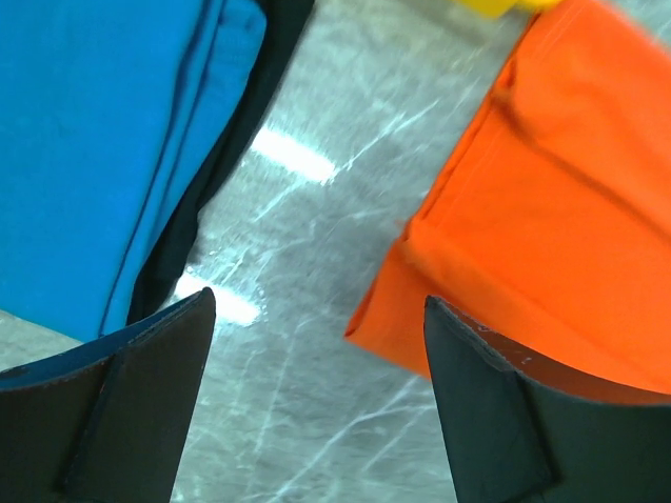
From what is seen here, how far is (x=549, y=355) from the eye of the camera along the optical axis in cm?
26.0

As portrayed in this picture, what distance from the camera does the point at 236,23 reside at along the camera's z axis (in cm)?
19.9

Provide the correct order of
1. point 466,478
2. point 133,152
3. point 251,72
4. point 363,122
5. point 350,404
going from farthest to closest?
point 350,404 → point 363,122 → point 251,72 → point 133,152 → point 466,478

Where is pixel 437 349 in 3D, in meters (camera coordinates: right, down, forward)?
(0.032, 0.031, 0.130)

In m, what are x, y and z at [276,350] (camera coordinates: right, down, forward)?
(-0.037, 0.063, 0.260)

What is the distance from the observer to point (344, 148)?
24.8 cm

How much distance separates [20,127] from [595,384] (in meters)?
0.25

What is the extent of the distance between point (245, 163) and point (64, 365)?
0.594 ft

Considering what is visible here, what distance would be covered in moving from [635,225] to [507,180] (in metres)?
0.09

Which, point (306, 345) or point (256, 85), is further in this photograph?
point (306, 345)

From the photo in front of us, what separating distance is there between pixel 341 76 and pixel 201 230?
12.4 centimetres

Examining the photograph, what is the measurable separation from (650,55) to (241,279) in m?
0.28

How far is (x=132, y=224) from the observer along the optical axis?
201 mm

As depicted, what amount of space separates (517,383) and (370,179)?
18.9cm

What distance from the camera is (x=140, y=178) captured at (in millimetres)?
198

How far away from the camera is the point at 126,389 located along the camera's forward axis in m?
0.09

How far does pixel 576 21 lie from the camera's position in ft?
0.78

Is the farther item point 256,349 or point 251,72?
point 256,349

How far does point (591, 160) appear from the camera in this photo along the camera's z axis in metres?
0.25

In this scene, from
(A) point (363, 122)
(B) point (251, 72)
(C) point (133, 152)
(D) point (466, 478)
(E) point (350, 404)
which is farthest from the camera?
(E) point (350, 404)

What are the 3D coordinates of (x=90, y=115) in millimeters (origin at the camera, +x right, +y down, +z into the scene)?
(-117, -65, 195)

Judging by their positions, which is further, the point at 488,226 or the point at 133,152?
the point at 488,226

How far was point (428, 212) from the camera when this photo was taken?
25.4 centimetres
